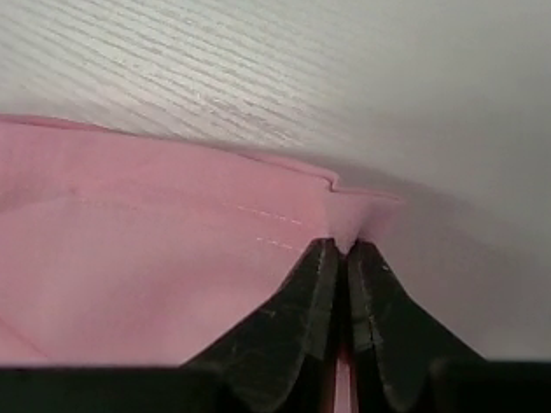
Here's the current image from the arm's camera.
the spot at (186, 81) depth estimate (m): 0.204
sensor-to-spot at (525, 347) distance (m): 0.204
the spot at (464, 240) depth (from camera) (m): 0.202
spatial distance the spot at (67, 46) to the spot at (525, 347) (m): 0.163
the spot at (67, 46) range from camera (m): 0.207
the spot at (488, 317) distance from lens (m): 0.204
